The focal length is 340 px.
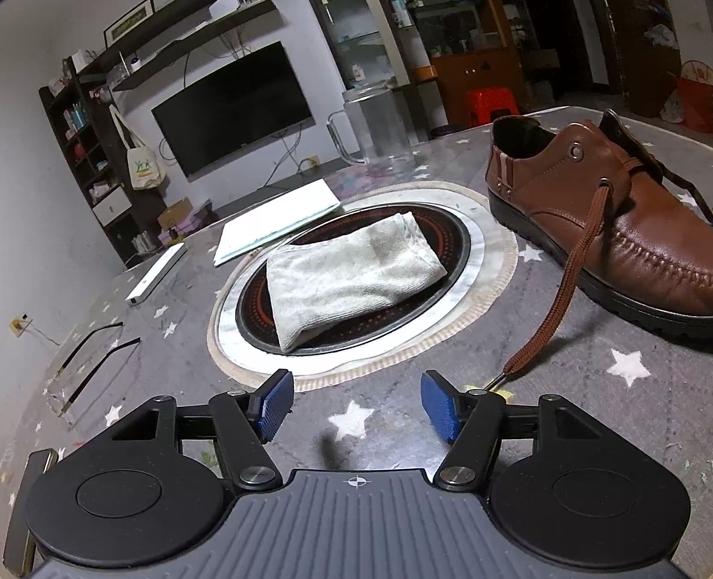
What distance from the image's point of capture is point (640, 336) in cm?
14.3

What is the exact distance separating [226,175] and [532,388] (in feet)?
8.275

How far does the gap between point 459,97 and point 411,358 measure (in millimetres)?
2415

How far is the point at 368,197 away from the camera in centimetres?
44.4

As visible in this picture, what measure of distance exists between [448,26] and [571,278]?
275.1 cm

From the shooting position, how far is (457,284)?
0.241 metres

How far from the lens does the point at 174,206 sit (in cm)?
219.2

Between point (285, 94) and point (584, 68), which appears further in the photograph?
point (584, 68)

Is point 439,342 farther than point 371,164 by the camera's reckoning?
No

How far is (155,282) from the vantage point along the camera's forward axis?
467mm

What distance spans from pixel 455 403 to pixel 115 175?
8.404 feet

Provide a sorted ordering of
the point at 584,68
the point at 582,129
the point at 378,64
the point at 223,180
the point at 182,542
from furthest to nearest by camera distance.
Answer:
1. the point at 584,68
2. the point at 223,180
3. the point at 378,64
4. the point at 582,129
5. the point at 182,542

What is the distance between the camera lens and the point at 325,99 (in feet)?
6.753

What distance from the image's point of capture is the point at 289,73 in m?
1.913

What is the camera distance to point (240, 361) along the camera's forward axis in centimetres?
25.6

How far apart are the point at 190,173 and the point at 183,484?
2602mm

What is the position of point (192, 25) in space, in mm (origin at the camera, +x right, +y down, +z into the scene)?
(-1089, -1762, 1549)

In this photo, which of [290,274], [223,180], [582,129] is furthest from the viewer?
[223,180]

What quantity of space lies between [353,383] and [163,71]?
2.622 meters

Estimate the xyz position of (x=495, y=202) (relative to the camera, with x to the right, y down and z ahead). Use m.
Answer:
(0.120, -0.075, 0.271)

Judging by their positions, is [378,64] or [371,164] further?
[378,64]

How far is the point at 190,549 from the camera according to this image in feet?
0.123

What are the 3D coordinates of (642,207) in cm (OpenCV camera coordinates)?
(16.8, -4.9, 14.3)
